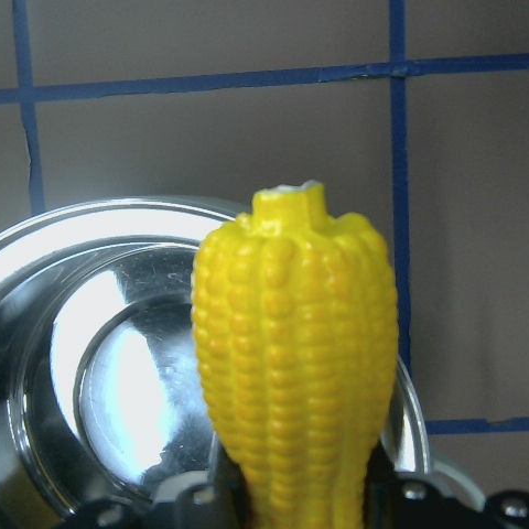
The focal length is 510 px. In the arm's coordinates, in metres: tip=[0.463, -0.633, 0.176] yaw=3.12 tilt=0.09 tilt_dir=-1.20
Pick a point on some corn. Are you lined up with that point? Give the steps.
Corn: pixel (295, 327)
Going straight down, the gripper lands at: (293, 450)
Error right in the image ≈ 0.000 m
Error up in the image ≈ 0.044 m
Image right, in the arm's axes = (cos(yaw), sin(yaw)) = (cos(3.12), sin(3.12)) = (-1.000, 0.022)
Image up, in the arm's axes = (-sin(yaw), cos(yaw)) = (-0.022, -1.000)
Move = error right * image right + error up * image up = 0.000 * (-1.000, 0.022) + 0.044 * (-0.022, -1.000) = (-0.001, -0.044) m
Target = tip + move = (0.463, -0.633) + (-0.001, -0.044) = (0.462, -0.677) m
Length of the move = sqrt((-0.001)^2 + (-0.044)^2) = 0.044 m
Lined up (within 0.02 m)? 0.044 >= 0.02, so no
